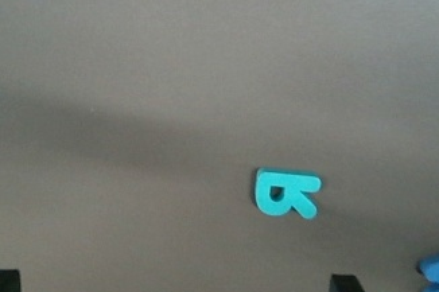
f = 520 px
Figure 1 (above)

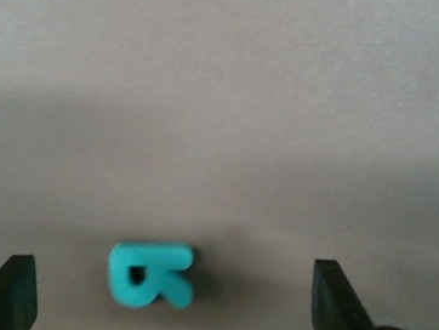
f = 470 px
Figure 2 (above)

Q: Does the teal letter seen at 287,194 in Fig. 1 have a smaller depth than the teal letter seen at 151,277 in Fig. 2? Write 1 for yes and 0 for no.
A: 0
